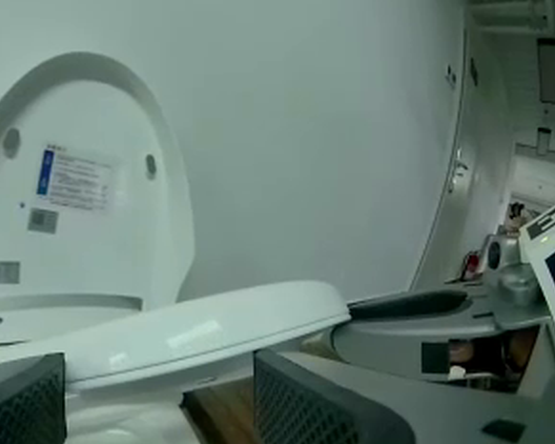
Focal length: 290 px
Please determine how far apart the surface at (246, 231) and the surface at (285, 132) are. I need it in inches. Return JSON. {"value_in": 12.2}
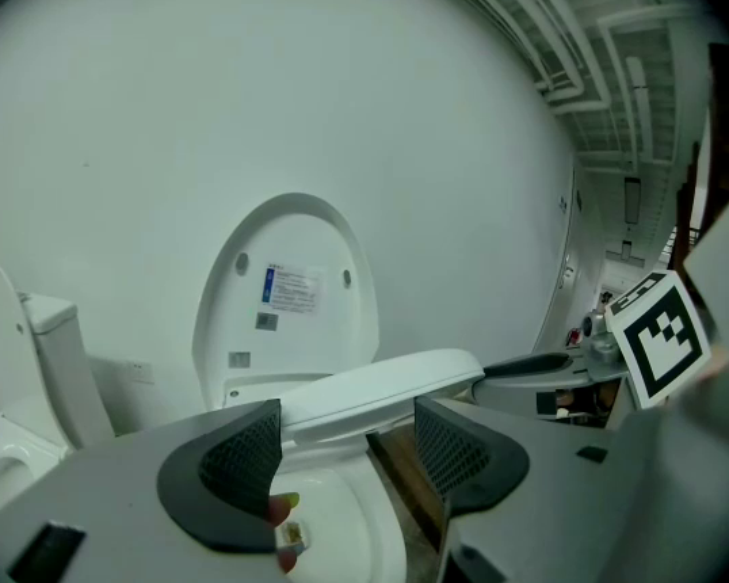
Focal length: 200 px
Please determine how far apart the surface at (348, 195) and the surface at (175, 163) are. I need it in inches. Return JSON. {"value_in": 19.0}
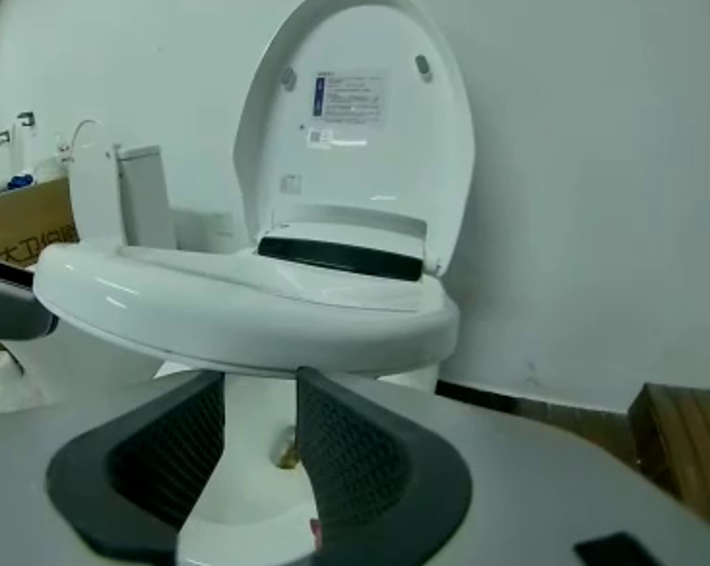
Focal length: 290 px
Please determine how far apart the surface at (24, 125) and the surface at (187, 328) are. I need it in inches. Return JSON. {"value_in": 113.9}
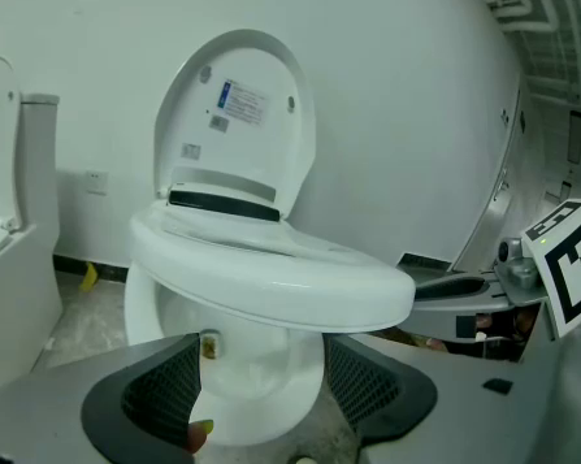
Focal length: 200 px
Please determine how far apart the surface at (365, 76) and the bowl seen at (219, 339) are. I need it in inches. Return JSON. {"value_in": 42.3}
